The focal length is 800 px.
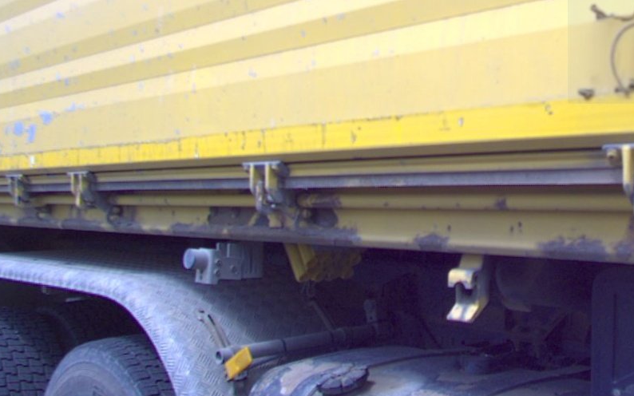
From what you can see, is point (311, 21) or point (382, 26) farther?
point (311, 21)

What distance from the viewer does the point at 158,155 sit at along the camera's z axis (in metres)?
2.57

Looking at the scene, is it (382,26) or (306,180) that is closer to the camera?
(306,180)

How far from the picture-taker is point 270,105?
1.99 m

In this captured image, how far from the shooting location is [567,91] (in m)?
1.60

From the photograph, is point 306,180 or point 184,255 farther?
point 184,255

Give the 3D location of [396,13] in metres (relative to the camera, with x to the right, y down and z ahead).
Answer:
(0.19, -0.42, 1.88)

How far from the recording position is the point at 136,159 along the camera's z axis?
101 inches

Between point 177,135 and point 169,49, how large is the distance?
0.41 metres

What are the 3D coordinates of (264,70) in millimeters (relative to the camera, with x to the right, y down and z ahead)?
(-124, -308, 2041)

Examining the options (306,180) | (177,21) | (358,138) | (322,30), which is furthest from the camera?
(322,30)

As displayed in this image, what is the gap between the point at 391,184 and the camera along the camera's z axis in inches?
62.7

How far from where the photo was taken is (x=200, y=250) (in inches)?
112

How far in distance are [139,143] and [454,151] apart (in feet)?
3.42

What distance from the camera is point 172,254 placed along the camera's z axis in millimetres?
3063

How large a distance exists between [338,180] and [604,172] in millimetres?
525

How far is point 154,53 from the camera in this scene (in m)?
1.94

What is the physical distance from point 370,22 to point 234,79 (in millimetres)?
387

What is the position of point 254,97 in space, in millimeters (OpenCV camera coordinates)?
(-149, -245, 2057)

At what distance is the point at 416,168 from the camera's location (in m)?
1.51

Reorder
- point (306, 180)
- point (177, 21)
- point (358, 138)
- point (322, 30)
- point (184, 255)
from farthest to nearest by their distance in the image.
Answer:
point (184, 255) → point (322, 30) → point (177, 21) → point (306, 180) → point (358, 138)

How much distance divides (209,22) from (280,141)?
11.0 inches

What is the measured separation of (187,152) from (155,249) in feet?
3.09
